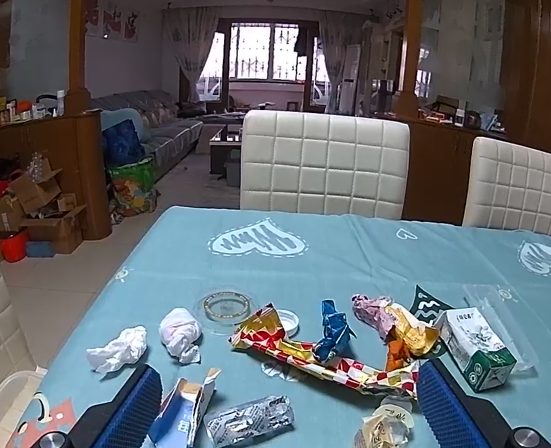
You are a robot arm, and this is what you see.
Q: I need to know which is nearer the camera, the silver foil pack at (251, 421) or the long red-yellow wrapper at (328, 369).
A: The silver foil pack
Q: Camera-to-blue wrapper at (335, 335) range? Roughly is fine. Don't use digits.
A: Thirty-five centimetres
Q: What depth does the camera see the point at (525, 316) at? Roughly is fine. Don't use digits.
A: Forty-four centimetres
Q: How far from the camera would you say the green-white box at (479, 350) is? Roughly is fine. Don't use digits.
A: Thirty-three centimetres
Q: Answer this for the image: the point at (288, 167) closer to the camera than the point at (52, 105)?
A: Yes
